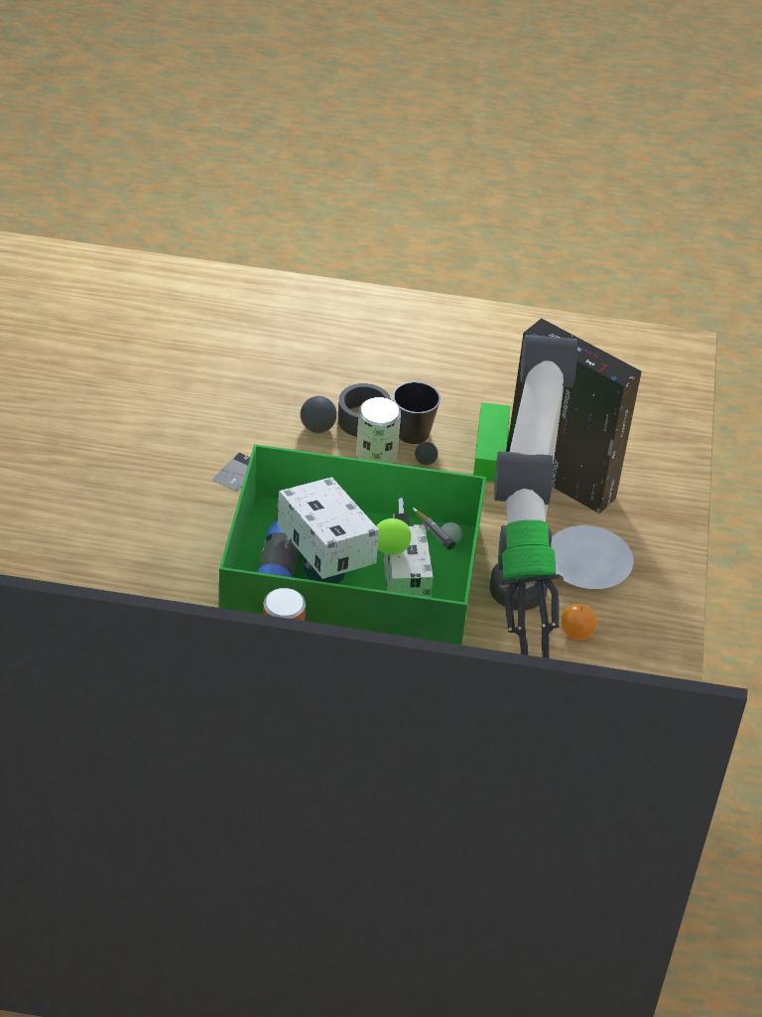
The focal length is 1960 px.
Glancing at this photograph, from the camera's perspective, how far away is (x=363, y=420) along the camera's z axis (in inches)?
134.86

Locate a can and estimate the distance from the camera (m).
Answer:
(378, 430), 3.424 m

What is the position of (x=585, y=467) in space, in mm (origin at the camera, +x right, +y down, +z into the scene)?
(356, -72, 3401)

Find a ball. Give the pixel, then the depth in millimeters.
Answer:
(426, 453), 3477 millimeters

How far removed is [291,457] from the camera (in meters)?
3.35

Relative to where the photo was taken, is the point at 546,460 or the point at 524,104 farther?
the point at 524,104

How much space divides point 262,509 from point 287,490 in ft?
0.58

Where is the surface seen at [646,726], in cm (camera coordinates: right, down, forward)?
(37.4, 30.7, 275.6)

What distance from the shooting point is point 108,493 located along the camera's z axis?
3.41 metres

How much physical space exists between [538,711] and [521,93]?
3.44 meters

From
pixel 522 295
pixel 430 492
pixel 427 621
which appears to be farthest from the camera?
pixel 522 295

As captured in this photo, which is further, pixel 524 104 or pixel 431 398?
pixel 524 104

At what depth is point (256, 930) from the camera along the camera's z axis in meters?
3.26

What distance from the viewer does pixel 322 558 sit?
10.294 ft

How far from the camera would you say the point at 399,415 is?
3.44 meters

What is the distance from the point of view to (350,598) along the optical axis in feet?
10.28

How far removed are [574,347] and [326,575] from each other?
0.54 m

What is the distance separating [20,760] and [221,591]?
417 mm

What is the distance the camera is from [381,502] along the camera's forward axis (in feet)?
11.12
